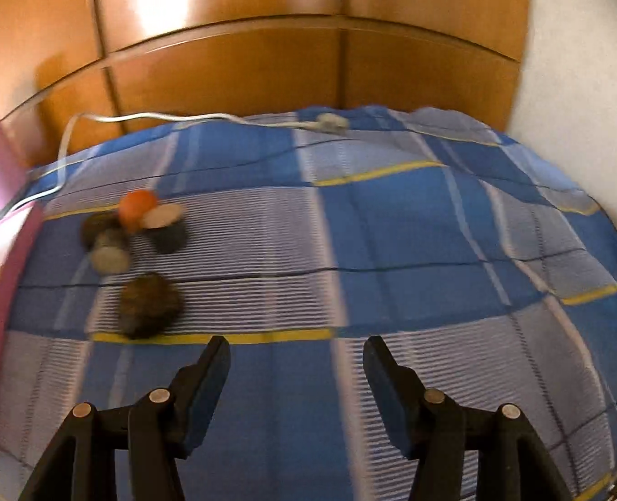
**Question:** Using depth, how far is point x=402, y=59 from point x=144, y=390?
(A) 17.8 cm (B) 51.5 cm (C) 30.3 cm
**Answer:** (B)

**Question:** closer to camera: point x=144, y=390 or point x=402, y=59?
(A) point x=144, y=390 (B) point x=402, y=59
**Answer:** (A)

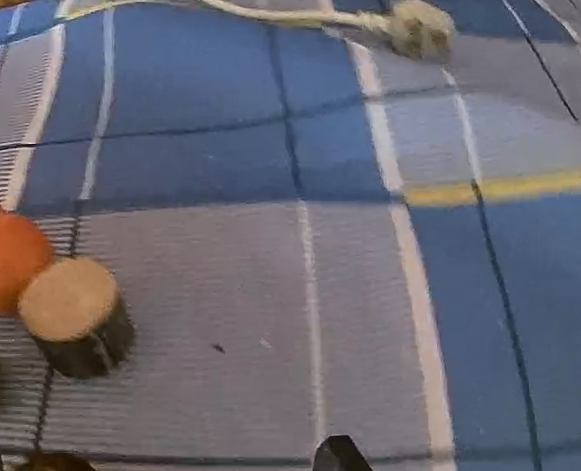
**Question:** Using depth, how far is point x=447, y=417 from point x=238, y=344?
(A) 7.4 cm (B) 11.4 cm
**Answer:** (A)

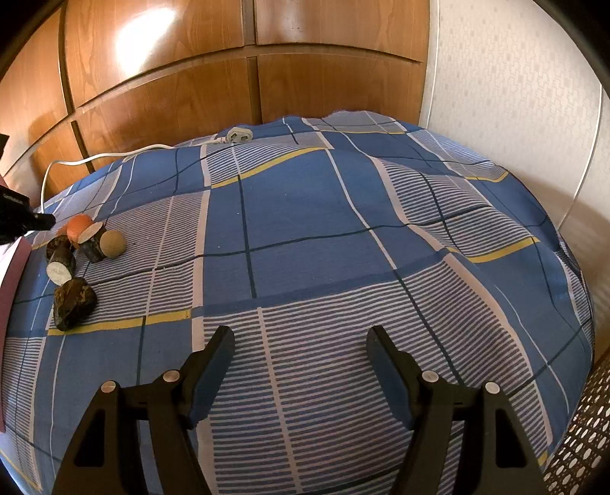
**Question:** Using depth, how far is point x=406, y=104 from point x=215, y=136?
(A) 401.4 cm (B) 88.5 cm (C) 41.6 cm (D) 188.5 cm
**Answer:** (C)

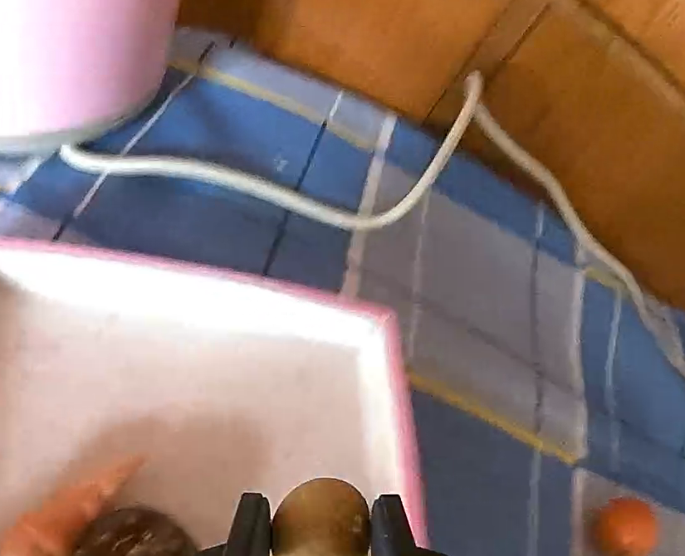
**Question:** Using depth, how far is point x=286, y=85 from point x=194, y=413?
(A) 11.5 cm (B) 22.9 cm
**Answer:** (B)

